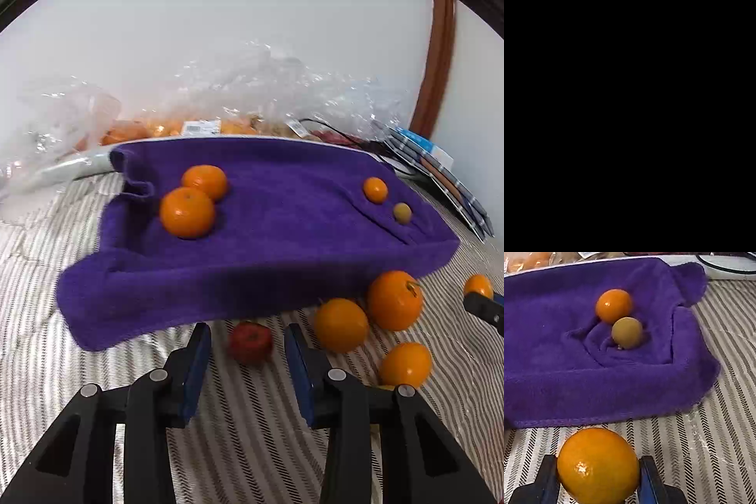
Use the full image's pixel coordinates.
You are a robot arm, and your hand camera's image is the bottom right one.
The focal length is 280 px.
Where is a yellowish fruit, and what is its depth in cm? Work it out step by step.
Pixel: (627, 332)
Edge pixels: (622, 317), (632, 348)
Apparent span = √((632 - 622)² + (348 - 317)²) = 33 px
Actual span ≈ 2.5 cm
Distance = focal length × actual span / apparent span = 280 × 2.5 / 33 = 21.2 cm
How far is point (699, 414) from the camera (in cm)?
17.0
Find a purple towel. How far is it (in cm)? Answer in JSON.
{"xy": [530, 356], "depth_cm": 23.7}
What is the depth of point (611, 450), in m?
0.102
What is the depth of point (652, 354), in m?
0.200
